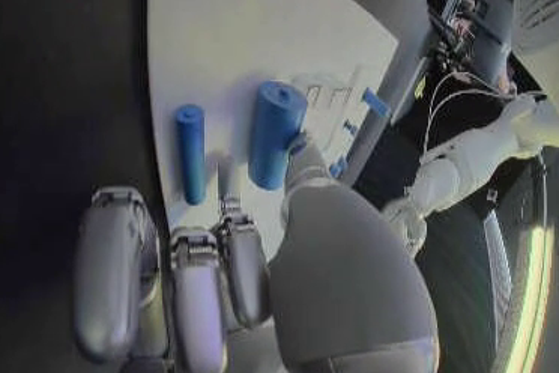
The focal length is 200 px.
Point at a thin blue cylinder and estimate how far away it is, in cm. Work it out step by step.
Location: (190, 152)
Edges: (188, 105), (193, 204)
Size in the image = sqrt((193 - 188)^2 + (204 - 105)^2) = 99 px
Real size: about 4.7 cm
Distance from the camera = focal length * real size / size in the image = 200 * 4.7 / 99 = 9.5 cm
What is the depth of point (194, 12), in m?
0.068
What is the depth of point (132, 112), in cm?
7.6
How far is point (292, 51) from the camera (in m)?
0.124
